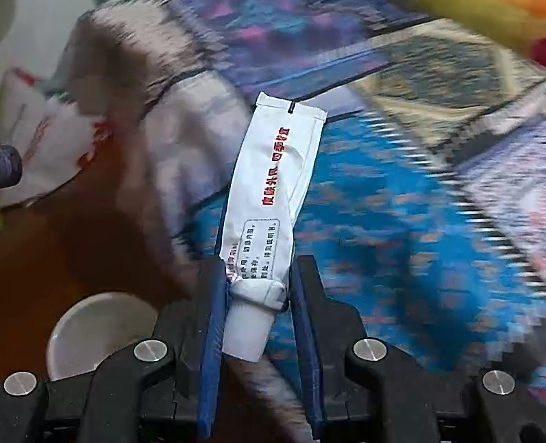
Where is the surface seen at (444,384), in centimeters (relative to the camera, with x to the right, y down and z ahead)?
(3.3, 3.2, 7.3)

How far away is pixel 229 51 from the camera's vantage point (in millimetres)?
398

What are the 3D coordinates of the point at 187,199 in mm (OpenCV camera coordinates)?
(-80, -20, 390)

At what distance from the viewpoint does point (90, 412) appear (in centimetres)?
6.2

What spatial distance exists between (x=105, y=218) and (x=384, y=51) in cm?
70.0

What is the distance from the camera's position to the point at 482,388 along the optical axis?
2.71 inches

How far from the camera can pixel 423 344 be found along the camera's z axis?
0.974 ft

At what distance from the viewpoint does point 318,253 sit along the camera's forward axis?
33.3 centimetres

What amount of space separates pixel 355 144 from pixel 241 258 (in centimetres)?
25.5

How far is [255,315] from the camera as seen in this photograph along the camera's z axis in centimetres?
12.5

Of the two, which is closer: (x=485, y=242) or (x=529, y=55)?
(x=485, y=242)

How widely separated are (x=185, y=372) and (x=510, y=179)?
1.133 feet

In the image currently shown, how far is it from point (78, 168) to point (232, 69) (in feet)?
2.361

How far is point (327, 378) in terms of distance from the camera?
0.247 feet

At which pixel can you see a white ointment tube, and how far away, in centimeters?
(270, 203), 14.2 centimeters

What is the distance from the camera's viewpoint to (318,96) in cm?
40.3

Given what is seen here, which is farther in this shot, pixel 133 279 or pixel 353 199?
pixel 133 279
